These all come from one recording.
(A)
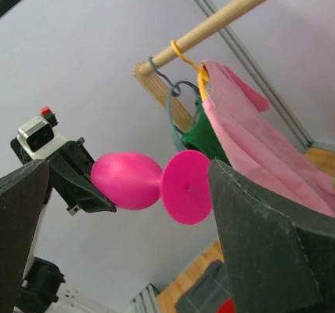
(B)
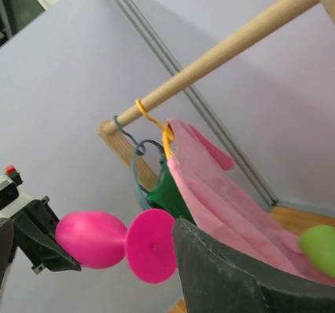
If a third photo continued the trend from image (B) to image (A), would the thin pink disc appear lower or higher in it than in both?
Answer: higher
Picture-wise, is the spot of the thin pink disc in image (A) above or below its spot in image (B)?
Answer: above
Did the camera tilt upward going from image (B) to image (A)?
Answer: no
